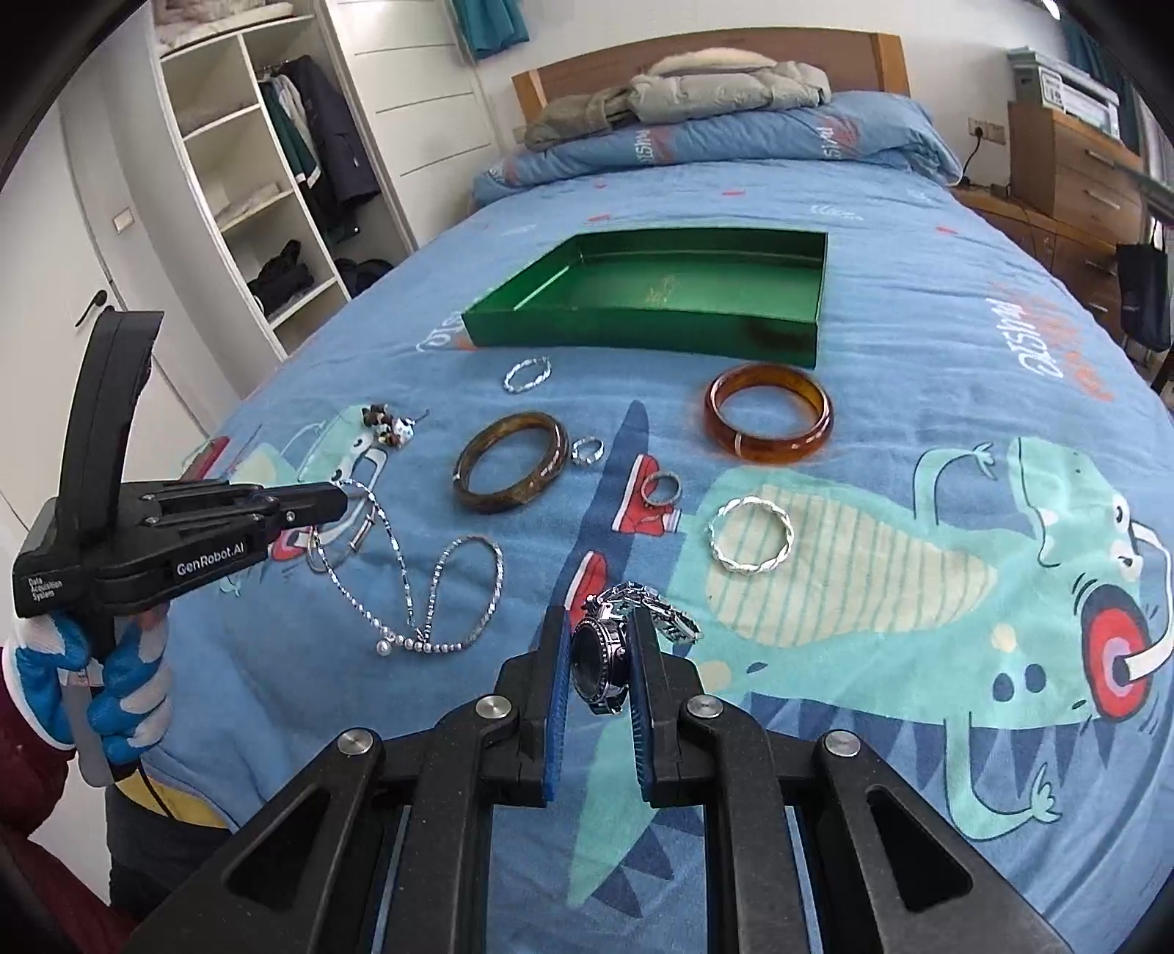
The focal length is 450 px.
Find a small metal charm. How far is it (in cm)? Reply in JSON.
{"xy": [532, 362], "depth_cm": 34.5}
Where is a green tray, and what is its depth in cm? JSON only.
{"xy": [739, 293], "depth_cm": 35.1}
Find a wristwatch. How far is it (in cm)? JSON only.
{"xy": [601, 674], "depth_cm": 10.7}
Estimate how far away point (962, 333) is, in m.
0.254
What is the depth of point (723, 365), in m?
0.283
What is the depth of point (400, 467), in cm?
31.3
